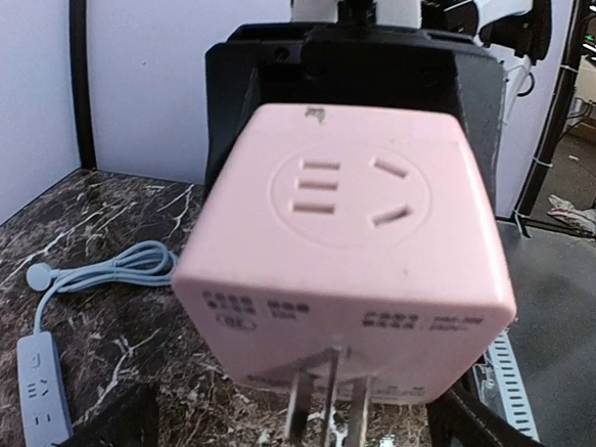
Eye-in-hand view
Is the gripper's right side, from the camera's view, the side facing the grey power strip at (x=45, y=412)? Answer: no
Listing the grey power strip and the pink plug block at (x=345, y=232) by position from left to right, someone accidentally reversed the order. Which ended up first, the grey power strip or the pink plug block at (x=345, y=232)? Answer: the pink plug block
Pulled directly away from the camera, would the grey power strip lead the way ahead of the pink plug block at (x=345, y=232)? Answer: yes
